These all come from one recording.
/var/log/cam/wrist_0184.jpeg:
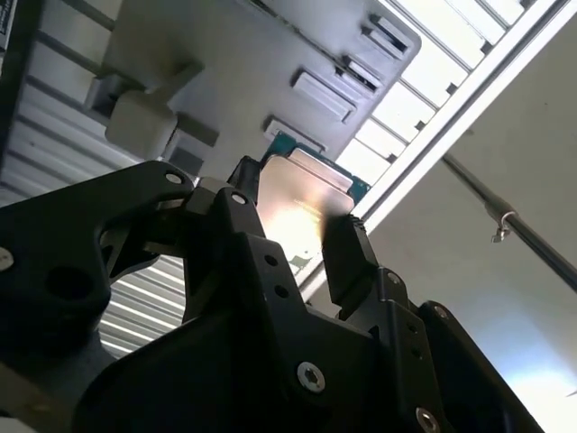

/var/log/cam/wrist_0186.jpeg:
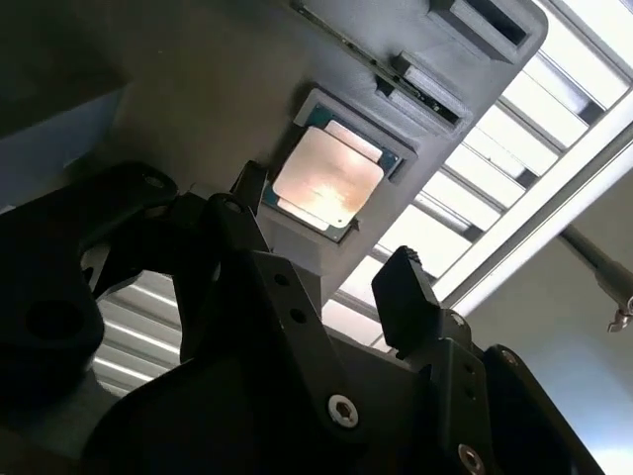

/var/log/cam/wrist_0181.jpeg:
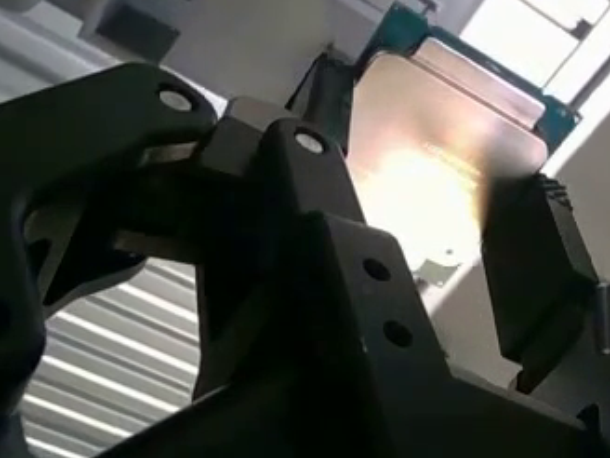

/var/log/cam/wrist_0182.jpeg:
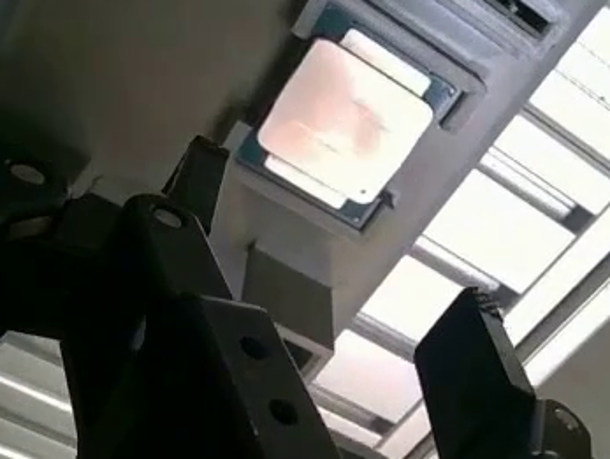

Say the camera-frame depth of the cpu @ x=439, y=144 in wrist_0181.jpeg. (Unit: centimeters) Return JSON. {"estimate_cm": 13.8}
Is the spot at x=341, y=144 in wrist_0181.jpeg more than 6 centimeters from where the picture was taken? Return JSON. {"estimate": true}
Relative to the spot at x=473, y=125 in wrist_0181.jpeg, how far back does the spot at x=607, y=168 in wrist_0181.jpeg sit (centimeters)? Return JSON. {"estimate_cm": 114.5}
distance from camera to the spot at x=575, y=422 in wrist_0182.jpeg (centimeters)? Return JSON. {"estimate_cm": 11.6}
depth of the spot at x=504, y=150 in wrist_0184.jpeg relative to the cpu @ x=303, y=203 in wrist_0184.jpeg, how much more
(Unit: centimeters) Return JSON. {"estimate_cm": 107.6}
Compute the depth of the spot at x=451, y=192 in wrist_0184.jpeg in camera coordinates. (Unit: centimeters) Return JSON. {"estimate_cm": 131.7}
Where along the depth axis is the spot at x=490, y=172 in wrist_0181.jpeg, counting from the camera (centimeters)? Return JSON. {"estimate_cm": 14.1}
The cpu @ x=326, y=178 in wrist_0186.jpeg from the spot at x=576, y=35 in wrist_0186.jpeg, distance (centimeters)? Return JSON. {"estimate_cm": 12.6}
